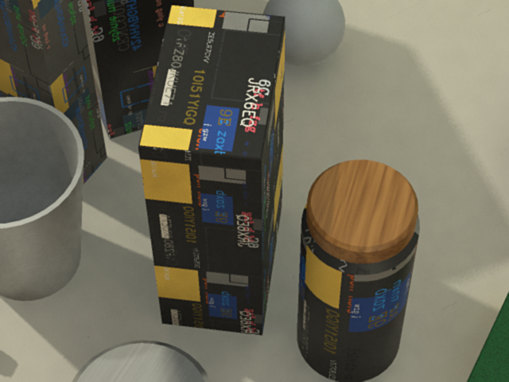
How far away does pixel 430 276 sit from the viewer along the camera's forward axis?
0.82 m

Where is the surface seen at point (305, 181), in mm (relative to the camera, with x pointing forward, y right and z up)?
(858, 33, 6)

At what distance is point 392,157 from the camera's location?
0.87 meters

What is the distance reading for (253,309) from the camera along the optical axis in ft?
2.52

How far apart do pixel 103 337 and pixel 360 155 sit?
0.21m

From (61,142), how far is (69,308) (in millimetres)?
104

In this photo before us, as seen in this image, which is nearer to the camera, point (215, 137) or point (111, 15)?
point (215, 137)

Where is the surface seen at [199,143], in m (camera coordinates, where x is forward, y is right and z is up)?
(0.650, -0.027, 0.023)

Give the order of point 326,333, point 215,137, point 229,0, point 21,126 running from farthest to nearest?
point 229,0
point 21,126
point 326,333
point 215,137

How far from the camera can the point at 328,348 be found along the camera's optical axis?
0.74 m

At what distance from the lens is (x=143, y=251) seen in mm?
828

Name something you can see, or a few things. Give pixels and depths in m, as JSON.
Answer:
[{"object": "jar", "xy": [355, 269], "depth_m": 0.668}]

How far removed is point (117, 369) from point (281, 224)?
0.16 metres

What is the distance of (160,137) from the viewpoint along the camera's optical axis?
65.2 centimetres

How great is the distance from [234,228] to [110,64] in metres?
0.17

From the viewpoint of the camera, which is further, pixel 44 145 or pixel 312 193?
pixel 44 145

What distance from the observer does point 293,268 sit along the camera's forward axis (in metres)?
0.82

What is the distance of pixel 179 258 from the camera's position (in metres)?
0.73
